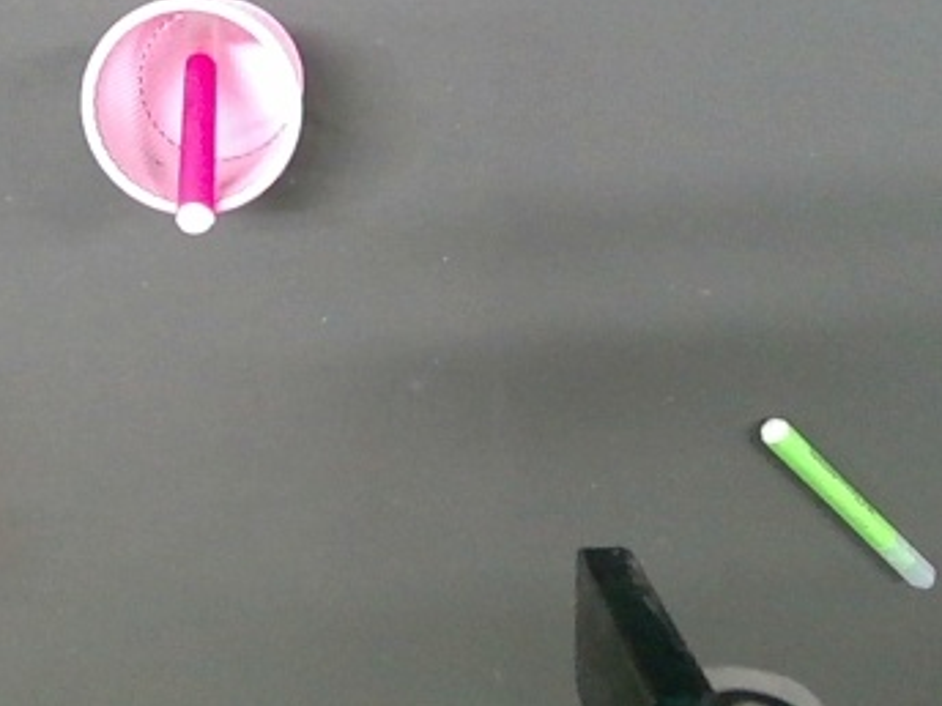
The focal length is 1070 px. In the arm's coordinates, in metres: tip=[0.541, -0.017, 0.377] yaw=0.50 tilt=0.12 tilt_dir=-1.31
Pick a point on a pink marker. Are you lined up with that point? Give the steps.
Pink marker: pixel (198, 195)
Going straight down, the gripper lands at: (338, 186)
Error right in the picture ≈ -0.052 m
Error up in the picture ≈ 0.017 m
Picture right, in the arm's axes = (cos(yaw), sin(yaw)) = (cos(0.50), sin(0.50)) = (0.878, 0.479)
Picture up, in the arm's axes = (-sin(yaw), cos(yaw)) = (-0.479, 0.878)
Move = error right * picture right + error up * picture up = -0.052 * (0.878, 0.479) + 0.017 * (-0.479, 0.878) = (-0.054, -0.010) m
Goal = tip + move = (0.541, -0.017) + (-0.054, -0.010) = (0.487, -0.027) m
Length of the move = sqrt((-0.054)^2 + (-0.010)^2) = 0.055 m
Lined up (within 0.02 m)? 0.055 >= 0.02, so no
